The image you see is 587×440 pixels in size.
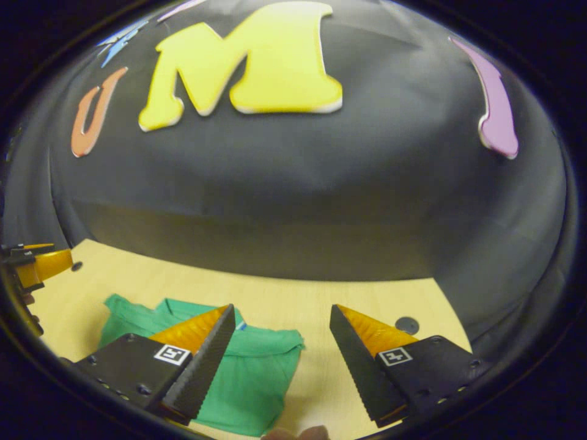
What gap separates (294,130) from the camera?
0.747 feet

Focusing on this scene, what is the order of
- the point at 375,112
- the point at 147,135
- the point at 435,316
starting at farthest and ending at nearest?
the point at 435,316, the point at 147,135, the point at 375,112

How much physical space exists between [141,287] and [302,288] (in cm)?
37.0

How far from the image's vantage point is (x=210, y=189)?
0.278 m

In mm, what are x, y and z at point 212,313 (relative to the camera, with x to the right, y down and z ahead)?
(-58, 77, 116)

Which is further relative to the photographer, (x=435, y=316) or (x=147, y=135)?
(x=435, y=316)

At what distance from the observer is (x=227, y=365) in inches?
7.69

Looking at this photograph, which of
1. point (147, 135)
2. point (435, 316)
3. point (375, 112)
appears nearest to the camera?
point (375, 112)

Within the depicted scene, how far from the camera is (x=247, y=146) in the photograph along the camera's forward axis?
243 mm

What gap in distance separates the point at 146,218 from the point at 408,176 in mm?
484

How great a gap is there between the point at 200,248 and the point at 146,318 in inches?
8.34

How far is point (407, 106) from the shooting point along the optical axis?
0.611 feet

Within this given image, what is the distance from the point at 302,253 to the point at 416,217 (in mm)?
217

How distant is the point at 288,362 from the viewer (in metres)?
0.215

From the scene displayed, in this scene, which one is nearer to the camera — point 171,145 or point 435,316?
point 171,145

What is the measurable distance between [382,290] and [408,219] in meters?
0.199

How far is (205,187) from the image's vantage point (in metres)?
0.276

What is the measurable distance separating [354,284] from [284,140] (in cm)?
35.2

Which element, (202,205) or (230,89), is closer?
(230,89)

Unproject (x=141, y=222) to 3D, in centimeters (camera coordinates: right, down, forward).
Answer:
(-33.1, 0.4, 32.9)

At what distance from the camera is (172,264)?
404 millimetres

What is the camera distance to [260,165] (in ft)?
0.835

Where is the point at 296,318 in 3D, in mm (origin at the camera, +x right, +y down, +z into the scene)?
(7, 200, 309)
